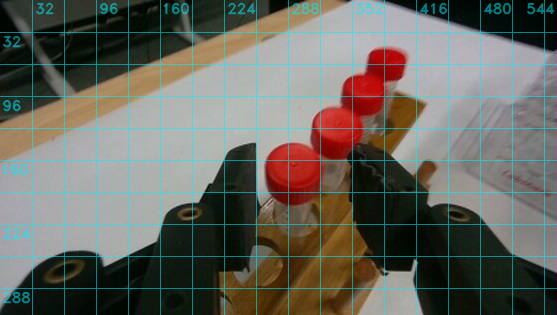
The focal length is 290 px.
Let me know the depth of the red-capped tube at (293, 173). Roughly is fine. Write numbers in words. ninety-nine millimetres
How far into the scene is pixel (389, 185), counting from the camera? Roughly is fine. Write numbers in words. seventy-five millimetres
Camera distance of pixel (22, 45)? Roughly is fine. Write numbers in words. one thousand five hundred eighty-six millimetres
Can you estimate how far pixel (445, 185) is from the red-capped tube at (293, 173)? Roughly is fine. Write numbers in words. two hundred twenty-four millimetres
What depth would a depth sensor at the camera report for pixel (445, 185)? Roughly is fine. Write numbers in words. two hundred sixty-four millimetres
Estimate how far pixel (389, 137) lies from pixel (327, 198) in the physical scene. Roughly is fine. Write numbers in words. sixty-six millimetres
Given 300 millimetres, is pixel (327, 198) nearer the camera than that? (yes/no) yes
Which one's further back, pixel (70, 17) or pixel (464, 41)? pixel (70, 17)
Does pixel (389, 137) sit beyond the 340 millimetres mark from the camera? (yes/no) no
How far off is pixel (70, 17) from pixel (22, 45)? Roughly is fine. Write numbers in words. five hundred fifteen millimetres
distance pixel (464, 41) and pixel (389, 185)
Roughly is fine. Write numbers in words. five hundred seventeen millimetres
